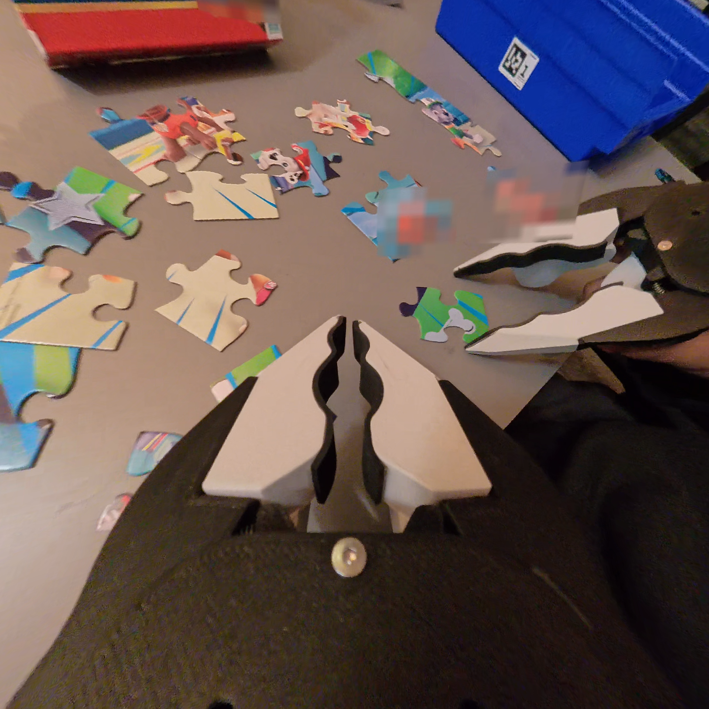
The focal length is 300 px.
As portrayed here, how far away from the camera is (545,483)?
0.066 meters

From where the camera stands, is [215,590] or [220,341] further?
[220,341]

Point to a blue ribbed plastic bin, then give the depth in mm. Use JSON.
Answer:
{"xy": [597, 66], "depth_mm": 296}

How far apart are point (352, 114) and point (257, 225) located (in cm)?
17.2

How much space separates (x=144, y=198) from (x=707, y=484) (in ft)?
1.279

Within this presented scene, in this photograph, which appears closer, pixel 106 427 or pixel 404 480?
pixel 404 480

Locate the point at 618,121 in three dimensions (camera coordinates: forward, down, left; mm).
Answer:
(305, -239, -271)

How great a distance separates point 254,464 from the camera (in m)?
0.069

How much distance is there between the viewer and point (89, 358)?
0.510 feet

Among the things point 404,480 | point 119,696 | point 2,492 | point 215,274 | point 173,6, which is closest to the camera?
point 119,696

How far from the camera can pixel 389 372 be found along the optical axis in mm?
100

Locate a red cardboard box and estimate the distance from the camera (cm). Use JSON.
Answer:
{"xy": [146, 31], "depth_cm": 21.4}

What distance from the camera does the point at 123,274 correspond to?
0.579 feet

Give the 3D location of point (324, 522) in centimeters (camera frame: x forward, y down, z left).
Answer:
(15.4, 8.7, 1.6)

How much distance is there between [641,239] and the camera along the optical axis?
0.176 metres

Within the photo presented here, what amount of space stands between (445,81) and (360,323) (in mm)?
392

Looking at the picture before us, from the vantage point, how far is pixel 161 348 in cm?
16.6

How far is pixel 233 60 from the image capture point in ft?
0.899

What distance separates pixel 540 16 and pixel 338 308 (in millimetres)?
395
